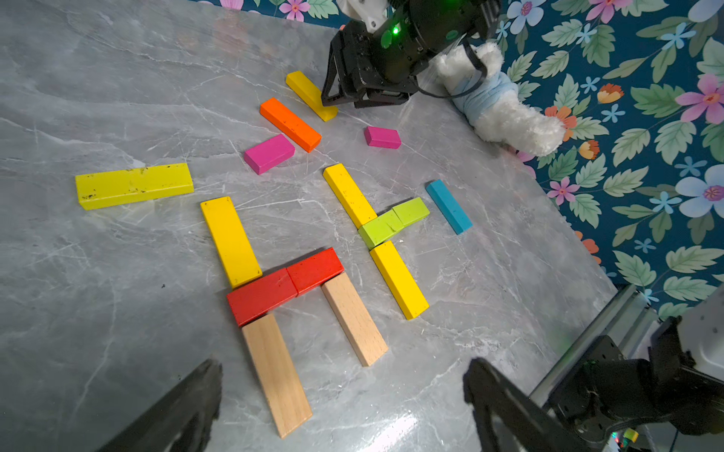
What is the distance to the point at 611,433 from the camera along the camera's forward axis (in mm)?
322

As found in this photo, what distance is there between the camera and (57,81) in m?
0.275

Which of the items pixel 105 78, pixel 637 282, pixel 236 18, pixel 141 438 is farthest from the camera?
pixel 637 282

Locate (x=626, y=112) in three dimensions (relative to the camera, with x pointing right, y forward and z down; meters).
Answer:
(0.541, 0.495, -0.210)

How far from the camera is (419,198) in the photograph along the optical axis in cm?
39.0

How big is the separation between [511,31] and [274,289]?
0.783m

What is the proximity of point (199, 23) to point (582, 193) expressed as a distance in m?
0.825

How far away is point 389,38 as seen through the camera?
0.258 metres

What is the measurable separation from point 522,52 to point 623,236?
0.452m

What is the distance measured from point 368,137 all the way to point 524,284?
0.344 m

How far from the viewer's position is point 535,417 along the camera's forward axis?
0.231ft

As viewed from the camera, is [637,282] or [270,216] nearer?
[270,216]

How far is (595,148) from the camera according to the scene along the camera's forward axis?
543 mm

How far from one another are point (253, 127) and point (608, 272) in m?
0.781

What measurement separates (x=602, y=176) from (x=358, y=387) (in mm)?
659

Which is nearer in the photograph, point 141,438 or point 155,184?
point 141,438

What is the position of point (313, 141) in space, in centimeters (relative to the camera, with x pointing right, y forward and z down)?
(-5.2, 35.9, -11.4)

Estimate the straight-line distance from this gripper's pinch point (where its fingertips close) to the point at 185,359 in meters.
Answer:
0.188

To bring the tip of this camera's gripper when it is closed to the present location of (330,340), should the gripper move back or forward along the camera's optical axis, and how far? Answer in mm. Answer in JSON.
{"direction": "forward", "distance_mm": 167}

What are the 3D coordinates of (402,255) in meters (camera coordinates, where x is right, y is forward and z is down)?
(0.072, 0.346, 0.037)

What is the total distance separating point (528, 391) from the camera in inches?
2.87

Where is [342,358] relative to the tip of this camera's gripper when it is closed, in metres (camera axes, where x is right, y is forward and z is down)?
(-0.008, 0.164, 0.075)

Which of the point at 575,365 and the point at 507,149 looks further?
the point at 507,149

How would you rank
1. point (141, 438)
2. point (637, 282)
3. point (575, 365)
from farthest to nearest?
point (637, 282), point (575, 365), point (141, 438)

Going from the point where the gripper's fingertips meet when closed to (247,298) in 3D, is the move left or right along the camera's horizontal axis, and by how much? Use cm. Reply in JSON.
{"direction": "left", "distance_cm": 9.6}

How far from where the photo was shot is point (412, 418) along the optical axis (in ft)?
0.851

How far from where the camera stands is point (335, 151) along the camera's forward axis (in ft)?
1.268
